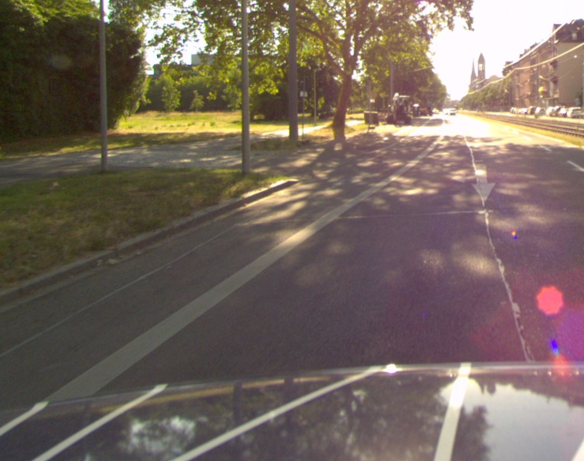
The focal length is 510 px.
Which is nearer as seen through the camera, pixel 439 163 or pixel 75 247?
pixel 75 247

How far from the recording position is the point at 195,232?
881 cm

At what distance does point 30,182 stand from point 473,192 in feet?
32.6

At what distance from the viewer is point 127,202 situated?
10.0m

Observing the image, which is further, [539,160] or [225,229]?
[539,160]

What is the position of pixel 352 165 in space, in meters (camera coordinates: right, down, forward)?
(1.92, -1.95, 16.51)

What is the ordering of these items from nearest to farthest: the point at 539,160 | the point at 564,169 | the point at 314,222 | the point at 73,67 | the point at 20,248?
the point at 20,248, the point at 314,222, the point at 564,169, the point at 539,160, the point at 73,67

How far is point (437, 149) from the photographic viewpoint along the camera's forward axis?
19644 millimetres

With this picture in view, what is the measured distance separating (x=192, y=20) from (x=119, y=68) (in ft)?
17.1

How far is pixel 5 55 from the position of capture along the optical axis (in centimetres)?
2152

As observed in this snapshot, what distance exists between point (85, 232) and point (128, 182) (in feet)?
13.8

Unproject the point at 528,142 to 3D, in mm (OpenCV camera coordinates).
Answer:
(9777, -3338, 19663)

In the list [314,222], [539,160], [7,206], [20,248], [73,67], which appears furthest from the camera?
[73,67]

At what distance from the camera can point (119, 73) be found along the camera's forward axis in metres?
28.0

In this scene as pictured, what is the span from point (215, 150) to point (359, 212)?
41.8 feet

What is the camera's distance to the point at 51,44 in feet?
77.4

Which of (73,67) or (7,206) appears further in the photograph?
(73,67)

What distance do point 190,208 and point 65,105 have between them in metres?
18.6

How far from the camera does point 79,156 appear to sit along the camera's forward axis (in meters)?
19.6

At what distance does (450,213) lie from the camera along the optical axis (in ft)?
26.3

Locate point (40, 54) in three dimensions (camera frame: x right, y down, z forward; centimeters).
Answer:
(-925, -703, 2302)

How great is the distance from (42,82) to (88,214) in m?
17.1

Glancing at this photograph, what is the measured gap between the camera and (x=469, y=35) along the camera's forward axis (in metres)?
31.8
